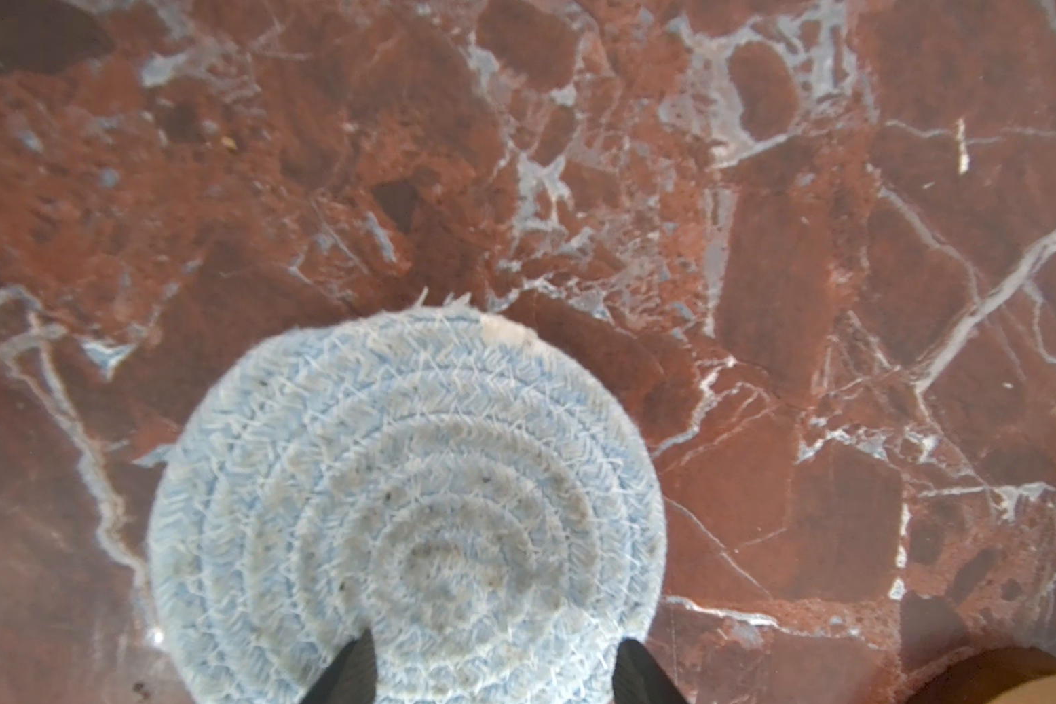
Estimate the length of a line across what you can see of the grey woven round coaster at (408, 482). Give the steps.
Physical size ≈ 10.6 cm
Edge pixels: (156, 605), (662, 509)
Size in the image = √((662 - 156)² + (605 - 509)²) = 515 px
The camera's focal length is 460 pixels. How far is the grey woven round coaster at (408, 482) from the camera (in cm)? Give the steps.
Depth = focal length · physical size / size in the image = 460 · 10.6 / 515 = 9.5 cm
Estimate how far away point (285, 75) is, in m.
0.08
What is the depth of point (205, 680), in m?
0.09
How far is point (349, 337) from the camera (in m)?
0.09
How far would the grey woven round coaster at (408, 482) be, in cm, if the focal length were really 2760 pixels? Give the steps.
Depth = focal length · physical size / size in the image = 2760 · 10.6 / 515 = 56.8 cm
